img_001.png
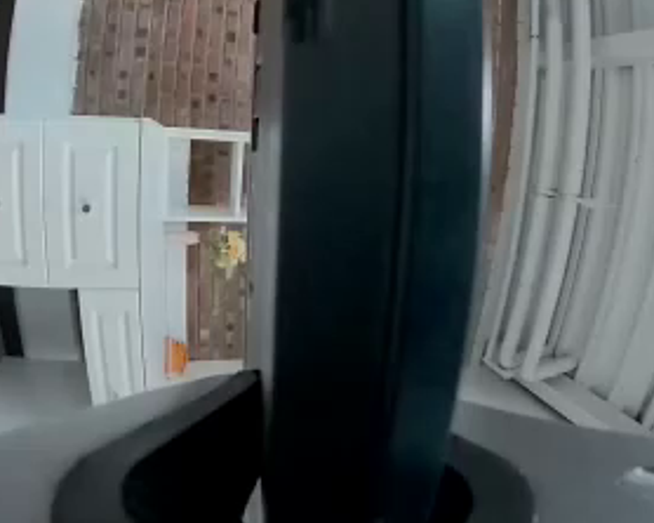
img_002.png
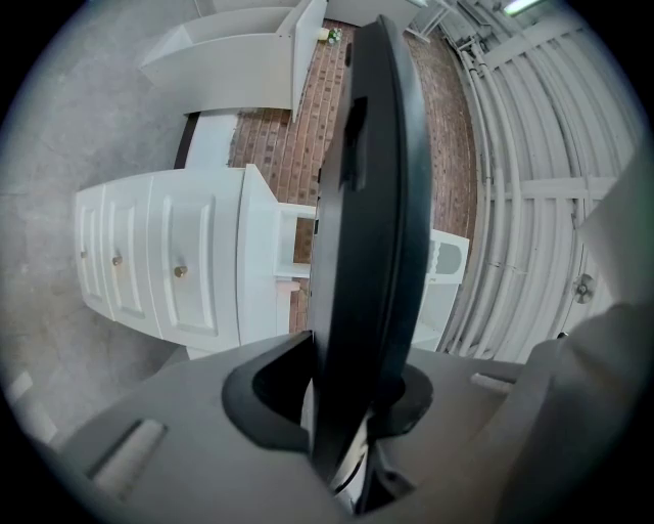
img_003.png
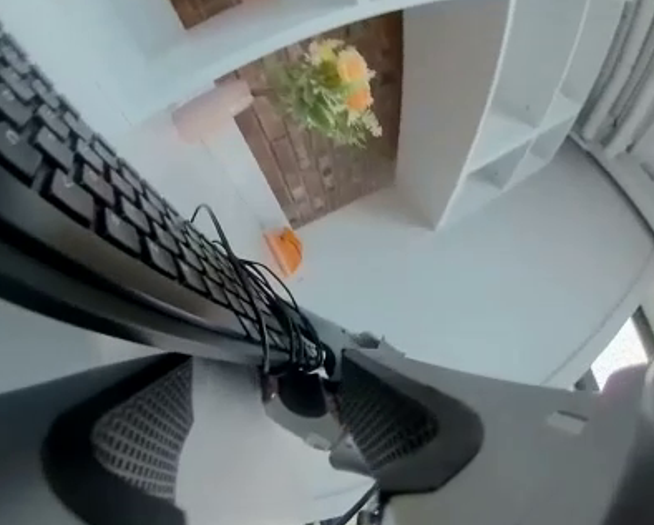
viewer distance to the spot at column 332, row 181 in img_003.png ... 0.92 meters.
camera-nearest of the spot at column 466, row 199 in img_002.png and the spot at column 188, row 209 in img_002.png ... The spot at column 188, row 209 in img_002.png.
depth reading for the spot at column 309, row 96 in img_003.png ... 0.28 meters.
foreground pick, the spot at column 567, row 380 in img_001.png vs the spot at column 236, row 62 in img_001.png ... The spot at column 236, row 62 in img_001.png.
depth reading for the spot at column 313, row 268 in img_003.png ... 0.87 meters.
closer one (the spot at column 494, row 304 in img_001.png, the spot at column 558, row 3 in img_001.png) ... The spot at column 558, row 3 in img_001.png.
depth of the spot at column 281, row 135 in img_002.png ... 0.78 meters.
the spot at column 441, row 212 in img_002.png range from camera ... 1.11 meters.
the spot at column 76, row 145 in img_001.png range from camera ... 0.62 meters.
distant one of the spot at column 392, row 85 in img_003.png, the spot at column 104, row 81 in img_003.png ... The spot at column 392, row 85 in img_003.png.
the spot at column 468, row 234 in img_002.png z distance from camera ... 1.22 meters.
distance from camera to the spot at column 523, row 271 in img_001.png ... 1.85 meters.
